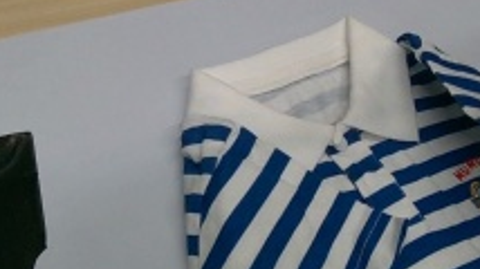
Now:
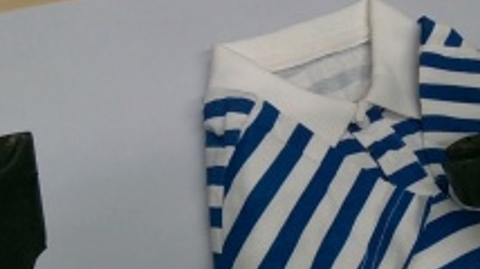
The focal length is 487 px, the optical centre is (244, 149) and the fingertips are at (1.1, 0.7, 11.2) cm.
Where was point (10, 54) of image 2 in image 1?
out of view
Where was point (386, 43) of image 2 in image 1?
[365, 63]
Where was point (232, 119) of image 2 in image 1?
[209, 147]
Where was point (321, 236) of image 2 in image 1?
[297, 263]
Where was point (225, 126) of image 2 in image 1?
[202, 153]
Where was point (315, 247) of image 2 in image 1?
out of view
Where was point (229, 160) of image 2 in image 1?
[206, 188]
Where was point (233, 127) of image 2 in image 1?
[210, 154]
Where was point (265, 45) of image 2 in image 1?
[243, 70]
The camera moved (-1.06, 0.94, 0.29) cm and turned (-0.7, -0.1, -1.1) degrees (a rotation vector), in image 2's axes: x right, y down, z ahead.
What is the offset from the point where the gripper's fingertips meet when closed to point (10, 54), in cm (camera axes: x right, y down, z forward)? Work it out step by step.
In image 1: out of view, so can't triangulate
Estimated depth ≈ 24.5 cm
Right of the camera = (x - centre x) * depth / focal length = (10 - 244) * 24.5 / 487 = -11.8 cm
Down from the camera = (y - centre y) * depth / focal length = (54 - 149) * 24.5 / 487 = -4.8 cm
From the fingertips = (right, down, depth) - fingertips = (-11.8, -4.8, 24.5) - (1.1, 0.7, 11.2) = (-12.9, -5.5, 13.3) cm
Would the fingertips close on that exact spot? no
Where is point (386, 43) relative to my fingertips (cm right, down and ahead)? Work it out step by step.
In image 1: (365, 63)
Lens distortion: small, but the parallax is too slight for a reliable depth
Estimated depth ≈ 28.3 cm
Right of the camera = (x - centre x) * depth / focal length = (386 - 244) * 28.3 / 487 = 8.3 cm
Down from the camera = (y - centre y) * depth / focal length = (43 - 149) * 28.3 / 487 = -6.2 cm
From the fingertips = (right, down, depth) - fingertips = (8.3, -6.2, 28.3) - (1.1, 0.7, 11.2) = (7.2, -6.9, 17.1) cm
Would the fingertips close on that exact spot? no
